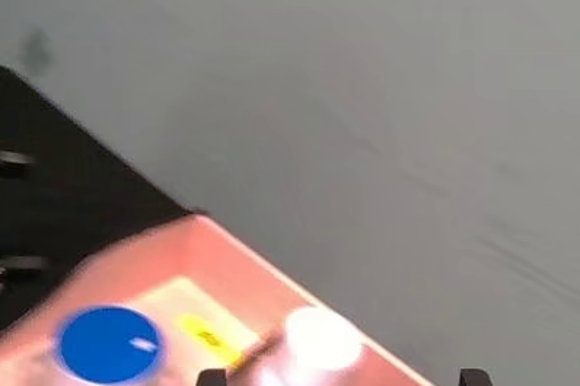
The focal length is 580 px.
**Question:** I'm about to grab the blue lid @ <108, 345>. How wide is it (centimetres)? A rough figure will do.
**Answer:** 5 centimetres.

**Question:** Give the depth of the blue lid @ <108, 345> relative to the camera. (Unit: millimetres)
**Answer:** 271 millimetres.

